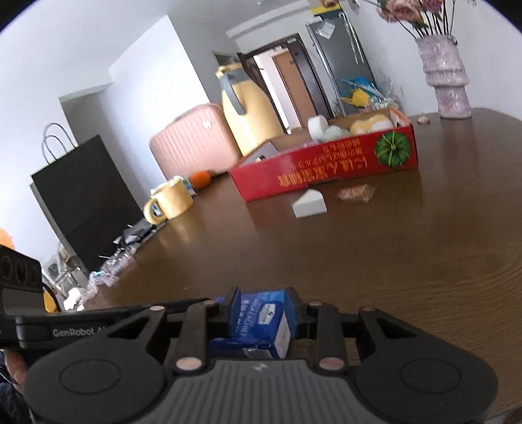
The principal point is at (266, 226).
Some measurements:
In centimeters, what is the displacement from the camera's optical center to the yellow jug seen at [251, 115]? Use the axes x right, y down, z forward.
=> (-2.9, -32.0, 59.2)
